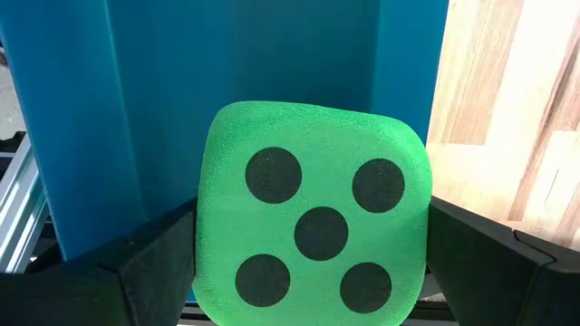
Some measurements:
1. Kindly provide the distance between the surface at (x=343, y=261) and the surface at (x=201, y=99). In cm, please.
roughly 14.8 centimeters
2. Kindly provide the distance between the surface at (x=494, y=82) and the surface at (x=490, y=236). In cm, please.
roughly 16.0 centimeters
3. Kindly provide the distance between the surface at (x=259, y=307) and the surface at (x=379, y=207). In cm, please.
roughly 5.0 centimeters
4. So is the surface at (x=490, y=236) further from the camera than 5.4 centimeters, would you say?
Yes.
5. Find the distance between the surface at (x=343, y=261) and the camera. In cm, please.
Looks like 9.3 centimeters.
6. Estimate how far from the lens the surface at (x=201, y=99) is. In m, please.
Somewhere near 0.197 meters.
